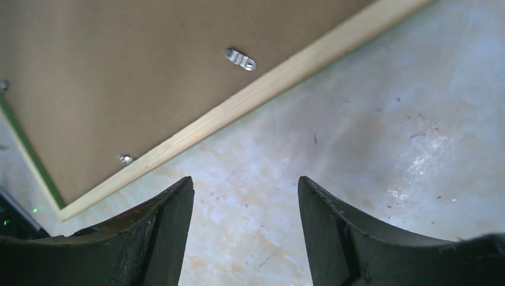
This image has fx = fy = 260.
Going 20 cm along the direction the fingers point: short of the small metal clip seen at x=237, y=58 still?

no

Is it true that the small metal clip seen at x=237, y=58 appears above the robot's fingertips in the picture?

yes

